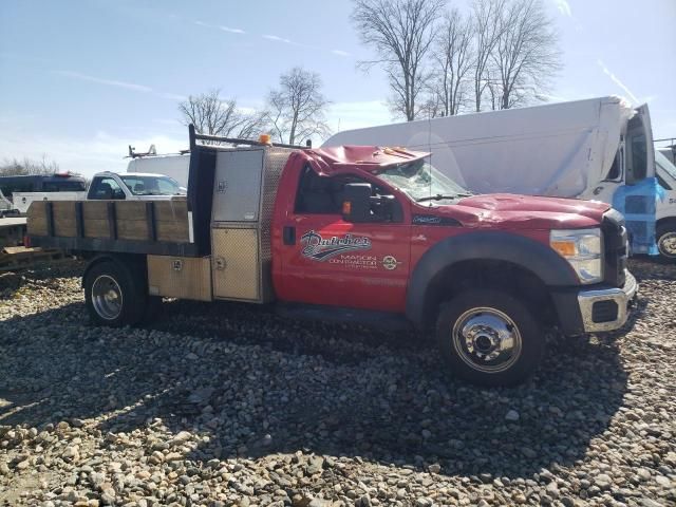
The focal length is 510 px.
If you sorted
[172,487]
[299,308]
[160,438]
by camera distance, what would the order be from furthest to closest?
1. [299,308]
2. [160,438]
3. [172,487]

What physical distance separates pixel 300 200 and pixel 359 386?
1.91m

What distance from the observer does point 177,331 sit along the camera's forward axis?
610cm

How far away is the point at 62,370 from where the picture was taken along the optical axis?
5004 mm

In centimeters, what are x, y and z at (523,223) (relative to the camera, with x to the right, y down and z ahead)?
(148, -24, 407)

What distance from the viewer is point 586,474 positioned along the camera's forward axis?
3.03 meters

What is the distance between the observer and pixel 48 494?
116 inches

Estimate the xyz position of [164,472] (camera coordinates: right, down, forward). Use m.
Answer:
(-1.09, 1.37, 3.20)

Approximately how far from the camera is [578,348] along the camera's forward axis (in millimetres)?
5027

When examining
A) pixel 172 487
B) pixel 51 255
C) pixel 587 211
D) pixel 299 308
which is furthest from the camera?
pixel 51 255

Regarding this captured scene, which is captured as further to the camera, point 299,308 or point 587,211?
point 299,308

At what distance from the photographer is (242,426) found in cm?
379

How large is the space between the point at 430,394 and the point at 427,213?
1.53 m

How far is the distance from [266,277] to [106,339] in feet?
6.97

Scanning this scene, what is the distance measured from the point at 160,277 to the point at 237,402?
2.47 m

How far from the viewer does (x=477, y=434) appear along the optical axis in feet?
11.7

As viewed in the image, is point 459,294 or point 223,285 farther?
point 223,285

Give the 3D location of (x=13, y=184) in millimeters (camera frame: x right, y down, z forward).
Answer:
(-14377, -3062, 22562)

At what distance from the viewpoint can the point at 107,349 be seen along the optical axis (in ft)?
18.2

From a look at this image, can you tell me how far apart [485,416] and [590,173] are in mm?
6576

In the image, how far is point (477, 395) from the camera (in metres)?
4.09

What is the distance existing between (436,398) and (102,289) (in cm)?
451

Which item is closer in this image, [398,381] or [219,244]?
[398,381]
